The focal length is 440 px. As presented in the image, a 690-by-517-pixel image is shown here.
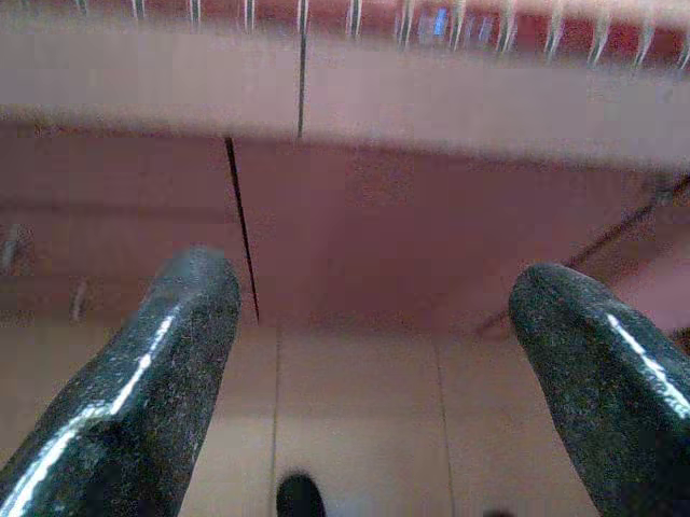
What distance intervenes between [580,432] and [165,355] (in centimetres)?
6.9

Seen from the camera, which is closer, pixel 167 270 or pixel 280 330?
pixel 167 270

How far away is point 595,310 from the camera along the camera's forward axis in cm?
7.6

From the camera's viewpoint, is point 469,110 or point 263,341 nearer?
point 469,110

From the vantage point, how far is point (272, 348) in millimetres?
763

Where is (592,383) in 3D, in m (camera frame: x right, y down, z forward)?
(0.040, 0.021, 0.071)

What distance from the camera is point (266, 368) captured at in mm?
745

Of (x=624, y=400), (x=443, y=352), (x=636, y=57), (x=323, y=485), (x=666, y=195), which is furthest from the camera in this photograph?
(x=443, y=352)

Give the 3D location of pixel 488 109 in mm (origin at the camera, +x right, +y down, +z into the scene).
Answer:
(67, -71, 207)

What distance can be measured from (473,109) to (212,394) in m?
0.179

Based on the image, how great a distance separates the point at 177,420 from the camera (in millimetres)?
67

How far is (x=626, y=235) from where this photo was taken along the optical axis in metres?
0.449

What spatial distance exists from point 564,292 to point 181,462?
76 millimetres

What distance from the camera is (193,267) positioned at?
0.087 meters

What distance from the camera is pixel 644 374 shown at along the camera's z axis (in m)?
0.063

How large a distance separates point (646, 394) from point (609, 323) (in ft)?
0.046

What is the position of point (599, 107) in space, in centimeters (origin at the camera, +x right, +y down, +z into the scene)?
(11.9, -7.2, 20.6)

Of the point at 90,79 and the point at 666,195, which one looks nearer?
the point at 90,79

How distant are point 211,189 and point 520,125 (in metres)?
0.257

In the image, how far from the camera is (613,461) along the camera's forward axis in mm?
65

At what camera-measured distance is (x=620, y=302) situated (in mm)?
78

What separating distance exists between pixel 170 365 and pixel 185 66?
6.42 inches

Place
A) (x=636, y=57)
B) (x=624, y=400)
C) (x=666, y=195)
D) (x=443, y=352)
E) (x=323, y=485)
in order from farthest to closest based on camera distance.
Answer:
(x=443, y=352), (x=323, y=485), (x=666, y=195), (x=636, y=57), (x=624, y=400)
